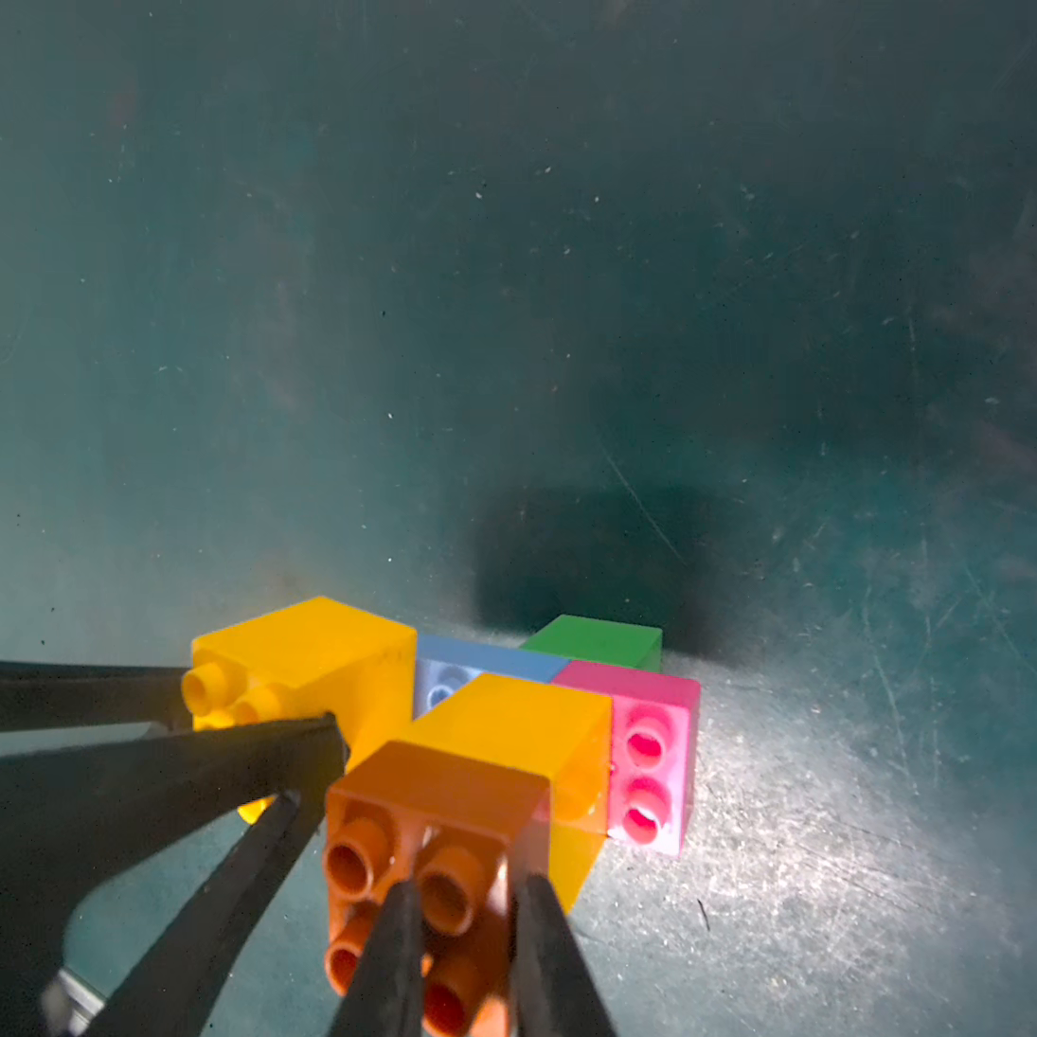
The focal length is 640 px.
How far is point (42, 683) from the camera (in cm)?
12.5
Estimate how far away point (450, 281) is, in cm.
20.7
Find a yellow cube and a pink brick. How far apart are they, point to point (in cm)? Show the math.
Yellow cube: pixel (310, 660), depth ≈ 13.7 cm
Pink brick: pixel (651, 700), depth ≈ 12.7 cm
Offset in the image plane ≈ 7.1 cm
Depth offset = 13.7 - 12.7 = 1.0 cm
Total distance = sqrt(offset in the image plane^2 + depth offset^2) = sqrt(7.1^2 + 1.0^2) = 7.2 cm
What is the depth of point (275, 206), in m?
0.235
